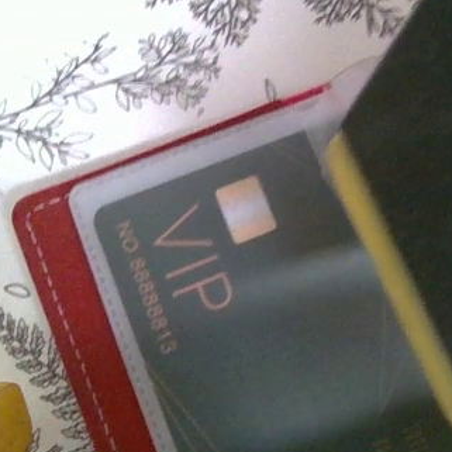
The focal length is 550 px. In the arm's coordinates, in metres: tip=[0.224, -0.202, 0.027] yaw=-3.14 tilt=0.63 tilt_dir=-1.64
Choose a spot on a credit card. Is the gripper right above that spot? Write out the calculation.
Credit card: pixel (256, 358)
Going straight down, the gripper lands at: (297, 398)
Gap right in the picture ≈ -0.007 m
Gap up in the picture ≈ 0.007 m
Picture right, in the arm's axes = (cos(yaw), sin(yaw)) = (cos(-3.14), sin(-3.14)) = (-1.000, -0.002)
Picture up, in the arm's axes = (-sin(yaw), cos(yaw)) = (0.002, -1.000)
Move = gap right × picture right + gap up × picture up = -0.007 × (-1.000, -0.002) + 0.007 × (0.002, -1.000) = (0.007, -0.007) m
New position = tip + move = (0.224, -0.202) + (0.007, -0.007) = (0.231, -0.209) m
Length of the move = √(0.007² + (-0.007)²) = 0.010 m
Lined up (within 0.02 m)? 0.010 < 0.02, so yes
